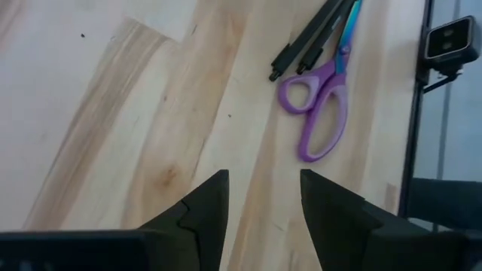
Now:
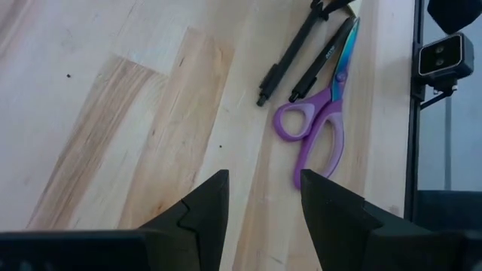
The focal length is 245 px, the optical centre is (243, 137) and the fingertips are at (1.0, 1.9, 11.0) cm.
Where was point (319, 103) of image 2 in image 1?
[324, 76]
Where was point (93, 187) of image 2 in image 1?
[107, 146]
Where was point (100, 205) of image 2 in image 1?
[113, 166]
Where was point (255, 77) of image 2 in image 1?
[266, 51]
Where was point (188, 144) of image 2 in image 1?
[199, 112]
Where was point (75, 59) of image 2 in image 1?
[90, 18]
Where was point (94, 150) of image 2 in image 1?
[108, 110]
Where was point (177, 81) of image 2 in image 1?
[189, 49]
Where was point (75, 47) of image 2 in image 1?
[90, 8]
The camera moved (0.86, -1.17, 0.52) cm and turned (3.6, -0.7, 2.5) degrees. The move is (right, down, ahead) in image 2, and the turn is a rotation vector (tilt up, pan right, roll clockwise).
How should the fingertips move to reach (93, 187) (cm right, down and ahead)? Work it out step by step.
Match in image 1: (107, 146)
Lens distortion: small
With the camera's turn undone = (107, 146) rotated by (-3.6, 0.7, -2.5) degrees = (111, 167)
Parallax in y = 167 - 187 = -20 px
Pixels from centre = 167 - 137 = 30 px
Depth = (focal length * move down - pixels from centre * move ahead) / parallax = (245 * (-1.17) - 30 * 0.52) / (-20) = (-286.65 - 15.6) / (-20) = -302.25 / (-20) = 15.1 cm
Right of the camera = (x - centre x) * depth / focal length = (93 - 243) * 15.1 / 245 = -9.2 cm
Down from the camera = (y - centre y) * depth / focal length = (187 - 137) * 15.1 / 245 = 3.1 cm
From the fingertips = (right, down, depth) - fingertips = (-9.2, 3.1, 15.1) - (1.0, 1.9, 11.0) = (-10.2, 1.2, 4.1) cm
Between the fingers? no
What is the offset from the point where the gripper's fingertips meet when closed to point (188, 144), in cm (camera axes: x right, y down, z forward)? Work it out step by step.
Match in image 1: (199, 112)
Lens distortion: small
With the camera's turn undone = (199, 112) rotated by (-3.6, 0.7, -2.5) degrees = (202, 129)
Parallax in y = 129 - 144 = -15 px
Pixels from centre = 129 - 137 = -8 px
Depth = (focal length * move down - pixels from centre * move ahead) / parallax = (245 * (-1.17) - (-8) * 0.52) / (-15) = (-286.65 - (-4.16)) / (-15) = -282.49 / (-15) = 18.8 cm
Right of the camera = (x - centre x) * depth / focal length = (188 - 243) * 18.8 / 245 = -4.2 cm
Down from the camera = (y - centre y) * depth / focal length = (144 - 137) * 18.8 / 245 = 0.5 cm
From the fingertips = (right, down, depth) - fingertips = (-4.2, 0.5, 18.8) - (1.0, 1.9, 11.0) = (-5.2, -1.4, 7.8) cm
Between the fingers? no
